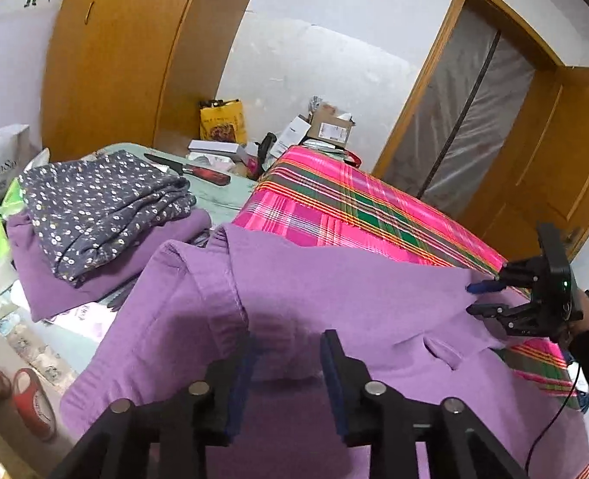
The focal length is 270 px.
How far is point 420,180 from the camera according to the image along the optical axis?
65.32 inches

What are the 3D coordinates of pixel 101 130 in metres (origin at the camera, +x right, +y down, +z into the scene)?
(-0.756, -0.462, 0.786)

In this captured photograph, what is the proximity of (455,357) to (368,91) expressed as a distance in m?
1.334

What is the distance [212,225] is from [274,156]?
92.7cm

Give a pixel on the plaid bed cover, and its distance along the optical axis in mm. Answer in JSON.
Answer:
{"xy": [347, 206], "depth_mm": 404}

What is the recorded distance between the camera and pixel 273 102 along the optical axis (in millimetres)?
1273

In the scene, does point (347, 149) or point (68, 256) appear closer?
point (68, 256)

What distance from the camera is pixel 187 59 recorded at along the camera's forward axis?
803 mm

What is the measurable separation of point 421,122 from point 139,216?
1699mm

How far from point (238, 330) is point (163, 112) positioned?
1.003 meters

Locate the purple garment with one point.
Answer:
(333, 305)

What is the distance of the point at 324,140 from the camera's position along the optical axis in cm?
121.9

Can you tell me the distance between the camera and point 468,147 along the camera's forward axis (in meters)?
1.461

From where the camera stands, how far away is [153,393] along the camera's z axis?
0.105 m

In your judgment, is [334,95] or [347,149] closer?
[334,95]

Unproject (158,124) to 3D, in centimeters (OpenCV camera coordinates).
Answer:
(-51.2, -45.2, 84.9)

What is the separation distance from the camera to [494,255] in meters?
0.607

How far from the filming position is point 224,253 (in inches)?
7.75

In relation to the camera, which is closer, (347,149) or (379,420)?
(379,420)
